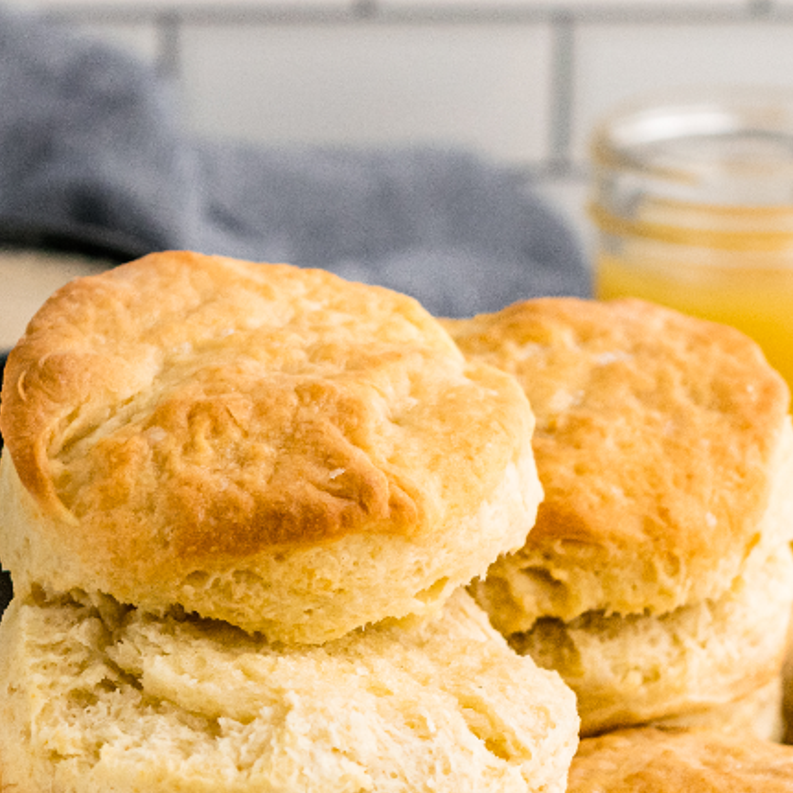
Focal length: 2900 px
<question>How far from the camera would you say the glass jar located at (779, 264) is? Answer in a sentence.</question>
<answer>The glass jar located at (779, 264) has a depth from the camera of 57.5 centimetres.</answer>
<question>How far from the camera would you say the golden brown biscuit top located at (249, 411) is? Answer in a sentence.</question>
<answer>The golden brown biscuit top located at (249, 411) has a depth from the camera of 39.4 centimetres.</answer>
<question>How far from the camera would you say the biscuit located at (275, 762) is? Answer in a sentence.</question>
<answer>The biscuit located at (275, 762) has a depth from the camera of 37.3 centimetres.</answer>
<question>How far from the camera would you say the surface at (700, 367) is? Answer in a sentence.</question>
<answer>The surface at (700, 367) has a depth from the camera of 44.2 centimetres.</answer>
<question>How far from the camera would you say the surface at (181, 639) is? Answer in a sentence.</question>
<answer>The surface at (181, 639) has a depth from the camera of 38.7 centimetres.</answer>
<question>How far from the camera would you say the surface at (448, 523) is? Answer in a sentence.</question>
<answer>The surface at (448, 523) has a depth from the camera of 38.7 centimetres.</answer>
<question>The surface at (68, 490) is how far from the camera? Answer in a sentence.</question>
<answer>Looking through the camera, the surface at (68, 490) is about 38.9 centimetres away.</answer>
